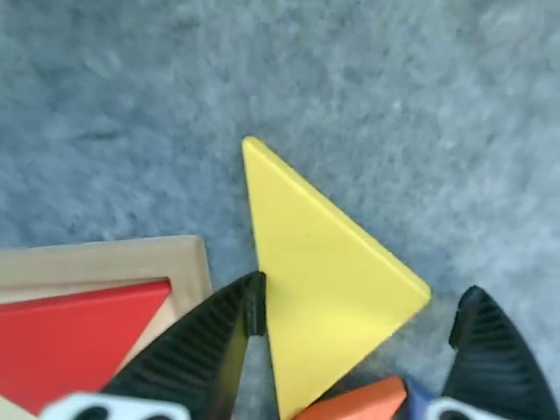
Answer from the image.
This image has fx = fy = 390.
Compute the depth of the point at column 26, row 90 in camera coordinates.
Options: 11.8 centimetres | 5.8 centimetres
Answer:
11.8 centimetres
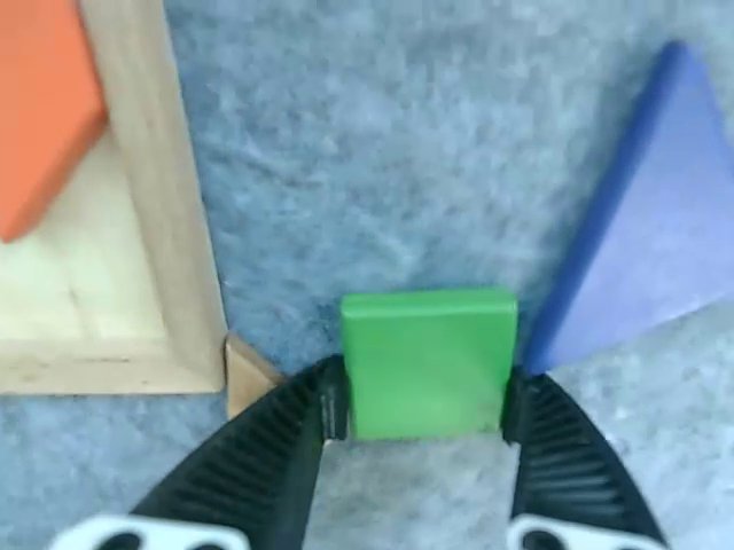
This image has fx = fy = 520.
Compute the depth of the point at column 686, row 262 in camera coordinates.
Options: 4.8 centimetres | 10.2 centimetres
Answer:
10.2 centimetres
